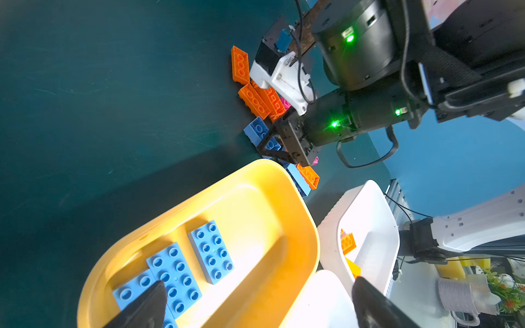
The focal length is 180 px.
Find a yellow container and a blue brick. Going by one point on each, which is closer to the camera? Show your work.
Yellow container: at (254, 204), depth ≈ 29.3 cm
Blue brick: at (212, 253), depth ≈ 21.9 cm
Compare the depths: 21.9 < 29.3
Closer to the camera: blue brick
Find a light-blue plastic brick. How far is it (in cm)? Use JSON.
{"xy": [130, 290], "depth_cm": 16.8}
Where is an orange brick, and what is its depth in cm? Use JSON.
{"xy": [239, 56], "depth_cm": 34.3}
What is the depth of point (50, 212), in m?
0.165
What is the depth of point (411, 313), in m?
0.529
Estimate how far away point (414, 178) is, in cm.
67.9
